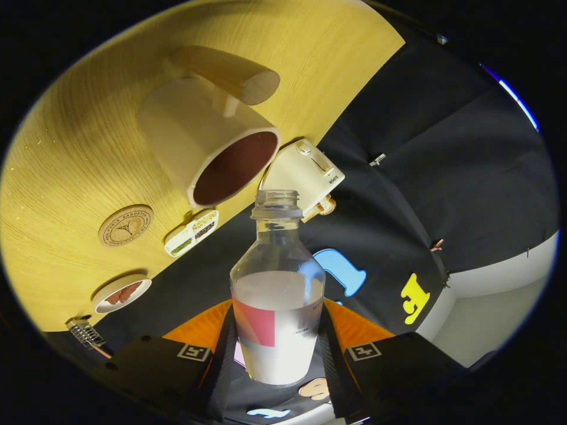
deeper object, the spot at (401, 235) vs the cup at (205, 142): the spot at (401, 235)
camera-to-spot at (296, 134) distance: 16.3 inches
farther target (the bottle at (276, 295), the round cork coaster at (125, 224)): the round cork coaster
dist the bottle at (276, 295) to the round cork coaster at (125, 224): 8.6 inches
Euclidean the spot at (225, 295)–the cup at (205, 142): 26.5 inches
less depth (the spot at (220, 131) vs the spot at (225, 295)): the spot at (220, 131)
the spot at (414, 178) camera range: 36.7 inches
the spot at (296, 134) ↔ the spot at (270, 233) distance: 14.9 inches
